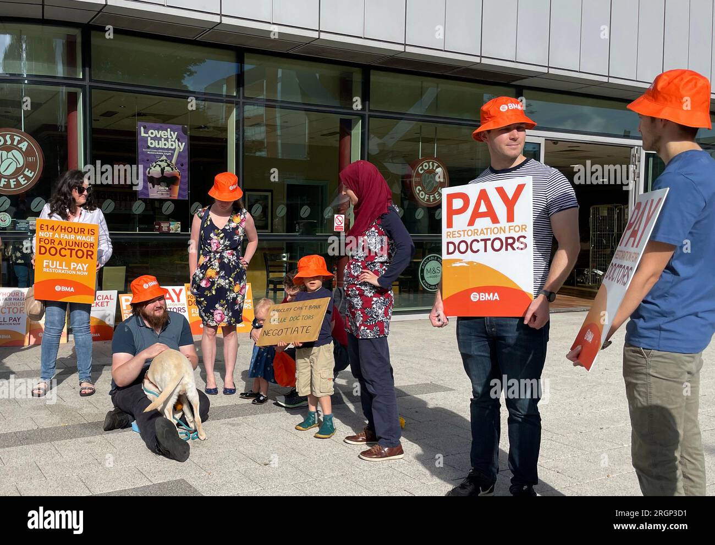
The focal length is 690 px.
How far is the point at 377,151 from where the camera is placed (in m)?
11.2

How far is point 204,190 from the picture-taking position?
9.94 metres

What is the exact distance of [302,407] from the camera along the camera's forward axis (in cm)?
595

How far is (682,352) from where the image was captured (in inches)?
107

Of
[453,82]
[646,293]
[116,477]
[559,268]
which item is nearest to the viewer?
[646,293]

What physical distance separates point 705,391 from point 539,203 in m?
4.16

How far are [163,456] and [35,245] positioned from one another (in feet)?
8.78

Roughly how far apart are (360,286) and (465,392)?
2.44 m

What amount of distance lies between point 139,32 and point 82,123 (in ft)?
4.69

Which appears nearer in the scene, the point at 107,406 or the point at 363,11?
the point at 107,406

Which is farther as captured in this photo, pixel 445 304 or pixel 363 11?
pixel 363 11

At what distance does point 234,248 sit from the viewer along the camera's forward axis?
6.37 m

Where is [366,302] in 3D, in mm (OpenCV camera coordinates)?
(57, 204, 4629)

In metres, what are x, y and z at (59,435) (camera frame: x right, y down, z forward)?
(-2.17, 1.19, 5.04)

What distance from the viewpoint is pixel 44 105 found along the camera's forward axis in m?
8.80

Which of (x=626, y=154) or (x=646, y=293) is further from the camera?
(x=626, y=154)

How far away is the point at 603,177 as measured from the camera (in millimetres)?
23438

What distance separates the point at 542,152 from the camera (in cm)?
1234

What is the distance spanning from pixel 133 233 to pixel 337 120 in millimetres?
3649

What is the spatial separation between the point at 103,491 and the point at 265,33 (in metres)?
6.80

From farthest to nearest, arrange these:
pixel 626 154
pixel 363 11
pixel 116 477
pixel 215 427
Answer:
pixel 626 154 > pixel 363 11 > pixel 215 427 > pixel 116 477

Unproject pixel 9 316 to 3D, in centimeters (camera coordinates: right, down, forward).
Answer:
(-424, 54, 843)
